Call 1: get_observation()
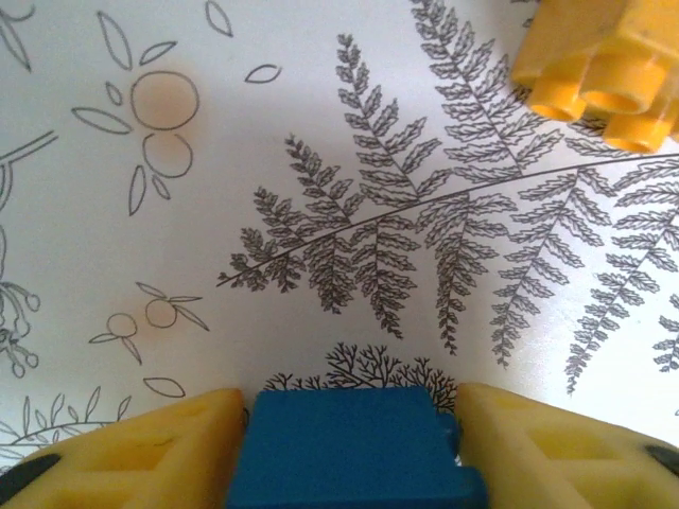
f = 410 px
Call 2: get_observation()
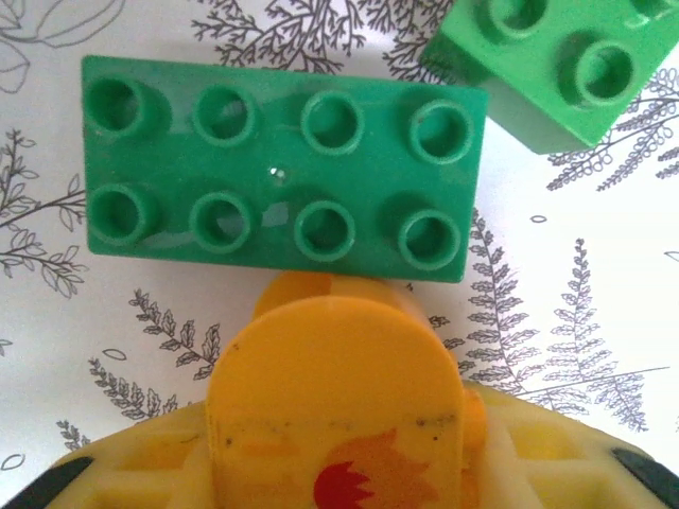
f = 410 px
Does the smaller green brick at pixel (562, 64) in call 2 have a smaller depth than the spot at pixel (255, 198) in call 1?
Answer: Yes
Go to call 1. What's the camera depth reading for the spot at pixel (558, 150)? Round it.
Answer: 3 in
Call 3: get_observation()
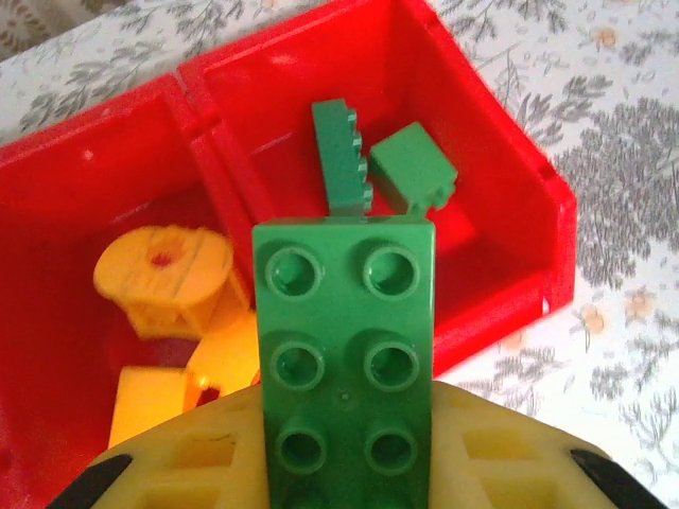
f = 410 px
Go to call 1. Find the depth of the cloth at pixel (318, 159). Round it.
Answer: 3 in
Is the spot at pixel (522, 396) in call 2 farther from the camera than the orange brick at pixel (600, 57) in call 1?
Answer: Yes
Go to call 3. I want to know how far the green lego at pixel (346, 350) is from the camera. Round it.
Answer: 3 in
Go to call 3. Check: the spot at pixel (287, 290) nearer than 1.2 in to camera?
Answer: No
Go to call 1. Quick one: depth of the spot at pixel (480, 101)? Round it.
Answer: 3 in
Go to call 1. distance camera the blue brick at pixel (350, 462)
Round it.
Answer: 3 in
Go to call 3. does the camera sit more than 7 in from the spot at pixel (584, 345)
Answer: Yes
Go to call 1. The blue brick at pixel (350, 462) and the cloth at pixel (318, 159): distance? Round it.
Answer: 2 in
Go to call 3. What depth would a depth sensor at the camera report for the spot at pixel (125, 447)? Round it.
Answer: 3 in
